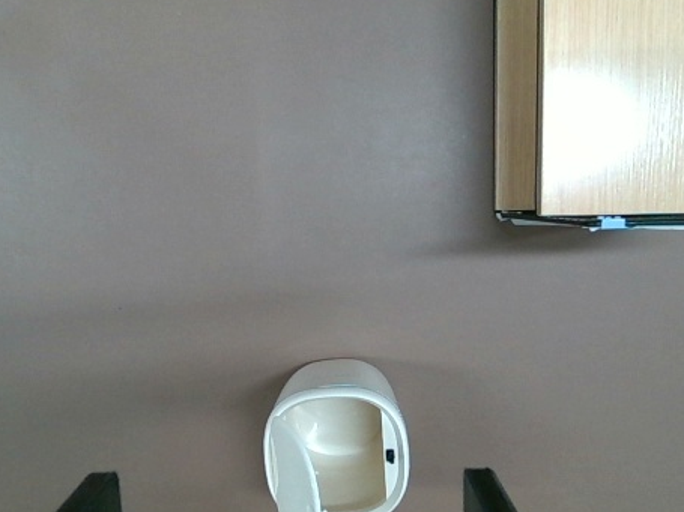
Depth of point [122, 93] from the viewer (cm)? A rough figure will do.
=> 63 cm
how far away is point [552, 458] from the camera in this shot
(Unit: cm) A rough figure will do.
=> 66 cm
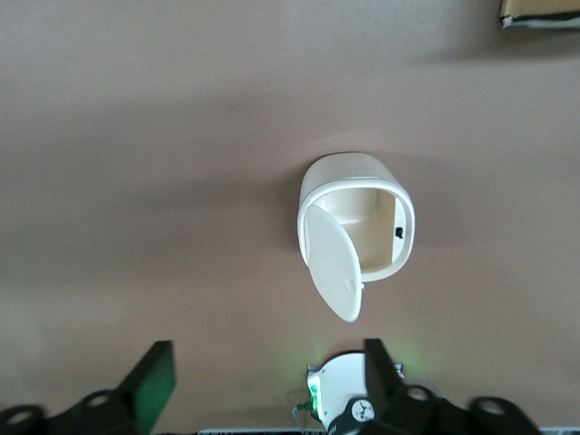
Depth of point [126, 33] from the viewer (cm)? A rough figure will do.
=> 43 cm
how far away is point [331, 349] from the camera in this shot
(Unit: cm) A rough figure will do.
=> 67 cm
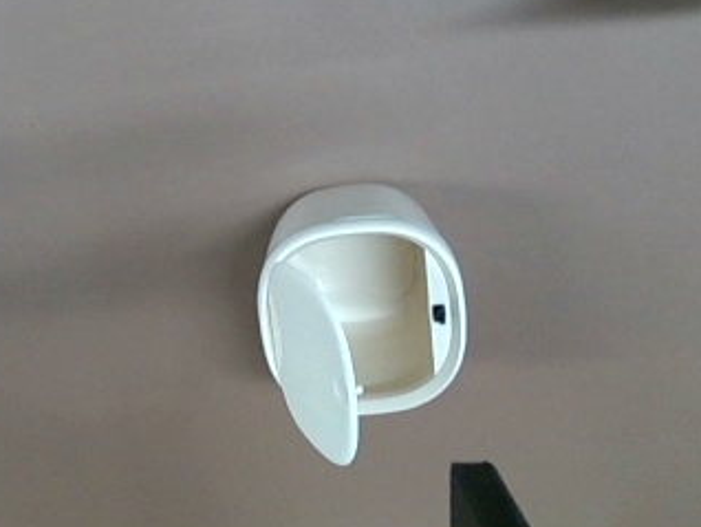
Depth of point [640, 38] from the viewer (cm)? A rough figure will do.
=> 64 cm
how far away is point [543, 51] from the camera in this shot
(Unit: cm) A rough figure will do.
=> 64 cm
